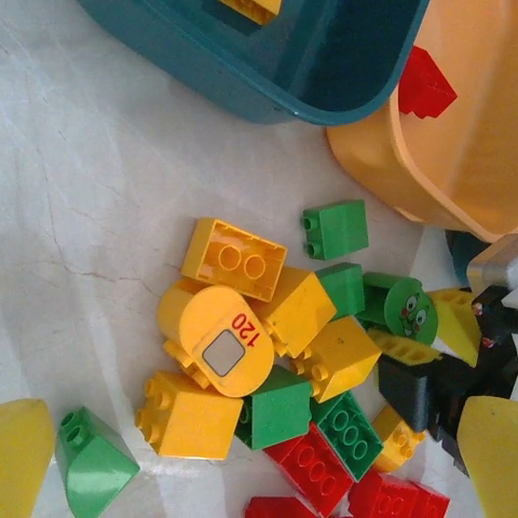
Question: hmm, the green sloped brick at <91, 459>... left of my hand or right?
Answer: left

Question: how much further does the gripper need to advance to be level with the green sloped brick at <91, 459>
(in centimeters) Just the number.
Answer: 5.6

